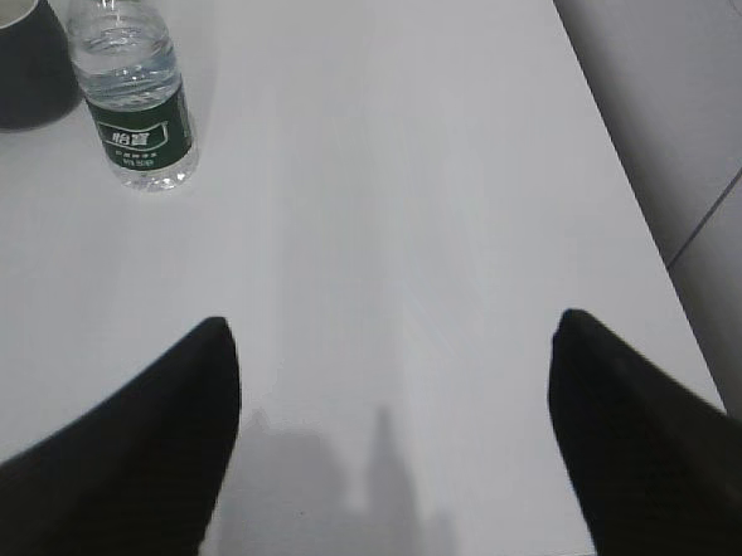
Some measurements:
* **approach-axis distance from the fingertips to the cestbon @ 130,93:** 26.0 centimeters
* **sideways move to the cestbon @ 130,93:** Left 14.8 centimeters
